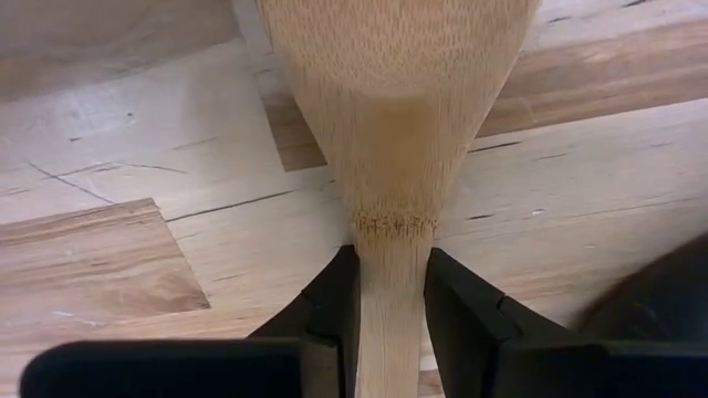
Find the depth of the pale wooden spatula at 394,111. Answer in meters.
About 0.069 m.
Find the depth of the blade at 394,281. Answer in meters.
About 0.091 m.
Find the depth of the surface at 676,170. Answer in meters.
About 0.076 m.
